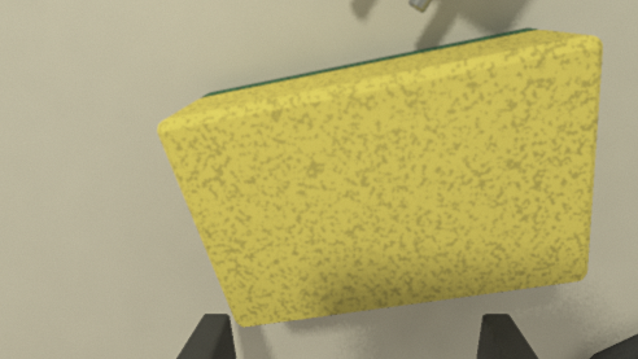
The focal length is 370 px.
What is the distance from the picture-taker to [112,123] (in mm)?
111

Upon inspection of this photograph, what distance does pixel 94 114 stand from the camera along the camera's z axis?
11.0cm

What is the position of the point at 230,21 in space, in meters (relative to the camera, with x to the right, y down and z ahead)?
(-0.022, -0.041, 0.096)

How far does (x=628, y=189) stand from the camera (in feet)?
0.349

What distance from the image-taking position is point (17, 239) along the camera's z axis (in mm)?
131

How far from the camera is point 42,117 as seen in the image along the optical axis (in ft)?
0.367

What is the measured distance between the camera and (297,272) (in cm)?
9.1

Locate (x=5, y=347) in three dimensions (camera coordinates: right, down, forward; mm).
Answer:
(-120, 65, 155)

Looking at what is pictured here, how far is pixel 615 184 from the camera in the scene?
0.348ft

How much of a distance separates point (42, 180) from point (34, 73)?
0.110 ft

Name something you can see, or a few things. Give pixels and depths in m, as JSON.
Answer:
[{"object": "sponge", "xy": [396, 176], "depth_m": 0.078}]

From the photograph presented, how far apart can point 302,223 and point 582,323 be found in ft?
0.375

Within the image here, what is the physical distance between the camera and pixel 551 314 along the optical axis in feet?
0.420
